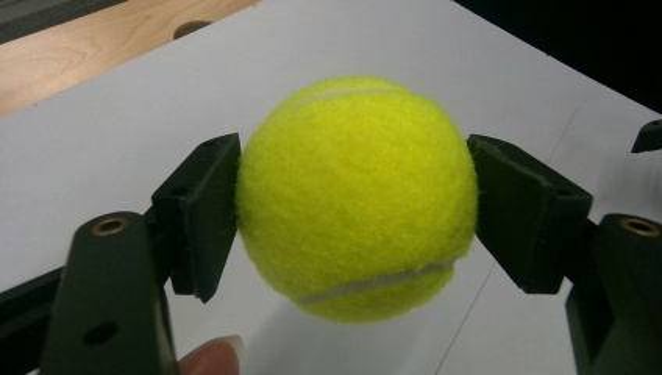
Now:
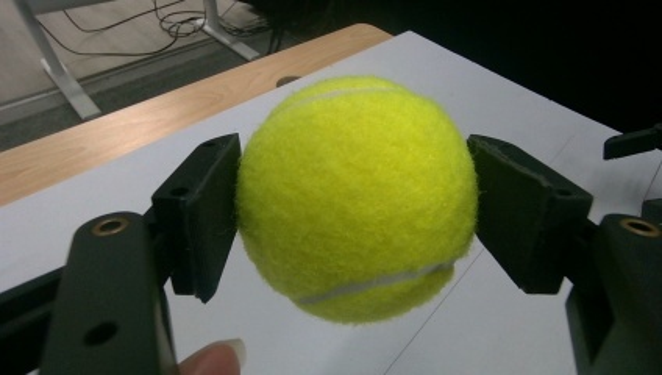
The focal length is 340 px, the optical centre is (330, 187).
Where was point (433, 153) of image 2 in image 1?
moved
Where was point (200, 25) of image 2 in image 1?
out of view
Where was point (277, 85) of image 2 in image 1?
[177, 34]
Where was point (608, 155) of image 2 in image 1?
[636, 148]
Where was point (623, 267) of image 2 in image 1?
on the gripper
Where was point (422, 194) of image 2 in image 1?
moved
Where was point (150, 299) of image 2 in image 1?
on the gripper
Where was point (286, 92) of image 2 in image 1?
[183, 49]
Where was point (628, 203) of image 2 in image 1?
[650, 207]
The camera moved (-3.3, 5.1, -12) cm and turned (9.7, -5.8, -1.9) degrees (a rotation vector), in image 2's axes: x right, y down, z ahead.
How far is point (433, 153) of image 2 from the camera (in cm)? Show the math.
Match in image 1: it moved, so can't triangulate
Depth by eye ≈ 8.5 cm
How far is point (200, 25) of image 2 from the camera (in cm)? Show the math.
Match in image 1: out of view, so can't triangulate
Depth by eye ≈ 192.5 cm
